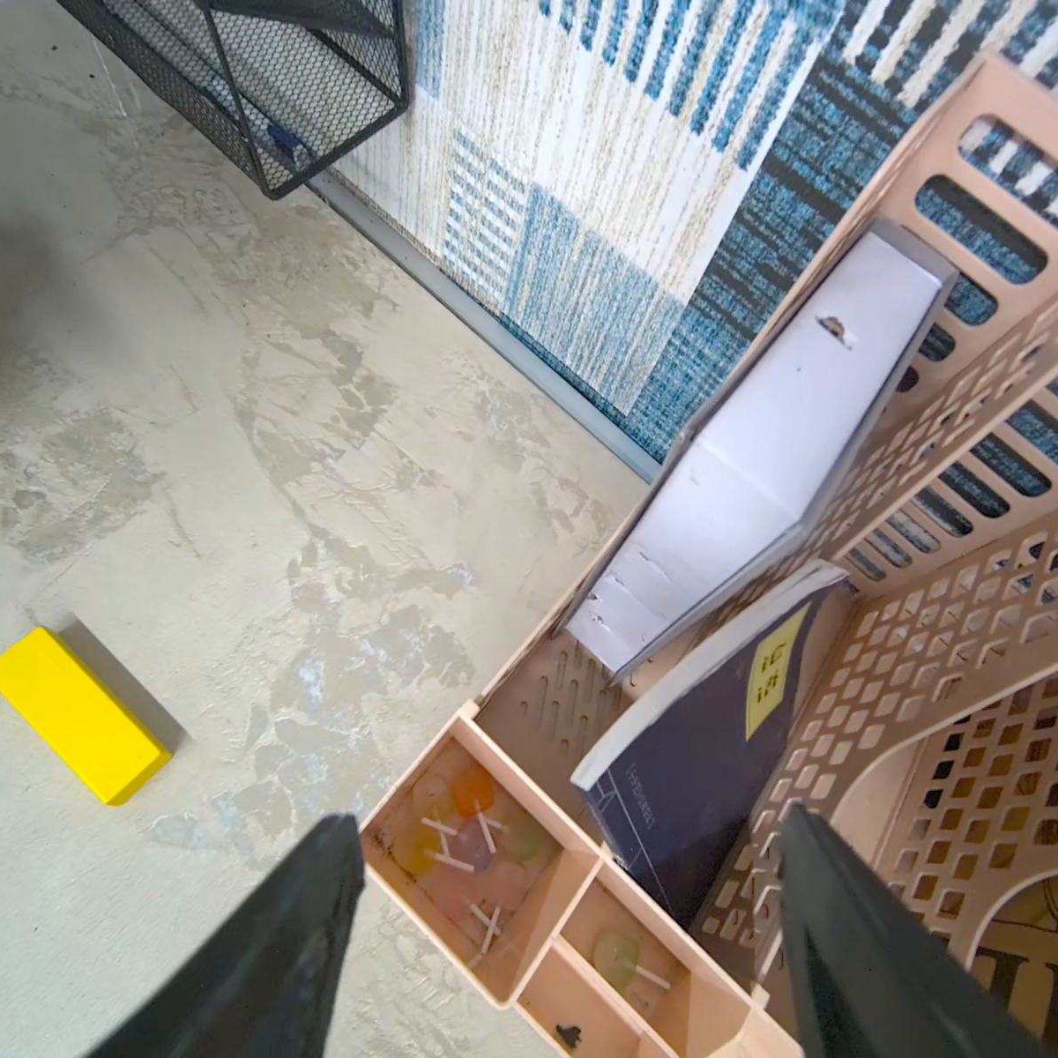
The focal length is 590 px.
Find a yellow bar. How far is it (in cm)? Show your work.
Location: (108, 747)
Edges: (10, 649), (143, 784)
Apparent size = sqrt((143 - 10)^2 + (784 - 649)^2) = 190 px
Real size: about 9.5 cm
Distance = focal length * real size / apparent size = 590 * 9.5 / 190 = 29.5 cm
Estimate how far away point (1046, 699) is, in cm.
34.2
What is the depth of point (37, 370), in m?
0.374
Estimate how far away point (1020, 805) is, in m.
0.310
